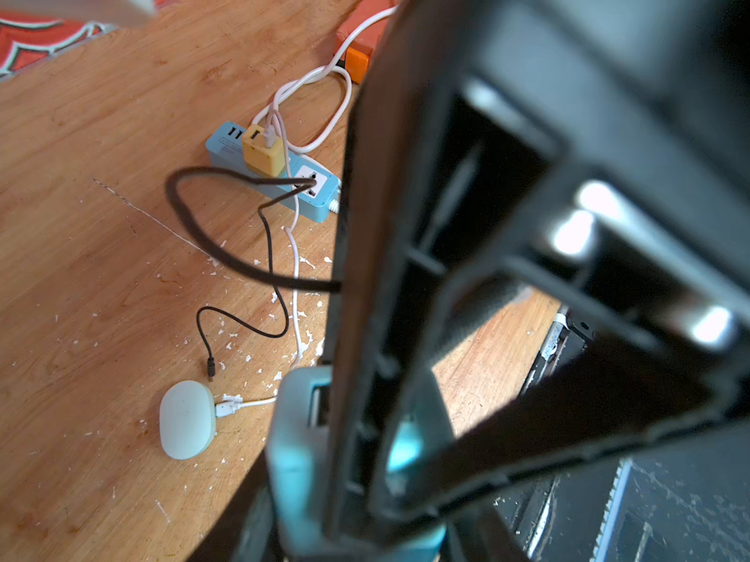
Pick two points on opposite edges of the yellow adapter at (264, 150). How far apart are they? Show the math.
Physical size: about 4.4 cm
Edges: (243, 150), (284, 150)
Apparent size = 284 - 243 = 41 px
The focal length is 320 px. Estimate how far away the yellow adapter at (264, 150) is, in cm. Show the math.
Distance = focal length * physical size / apparent size = 320 * 4.4 / 41 = 34.3 cm
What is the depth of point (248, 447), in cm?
29.1
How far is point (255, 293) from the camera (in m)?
0.346
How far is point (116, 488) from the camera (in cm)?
26.6
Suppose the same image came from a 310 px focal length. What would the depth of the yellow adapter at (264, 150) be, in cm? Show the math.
Distance = focal length * physical size / apparent size = 310 * 4.4 / 41 = 33.3 cm
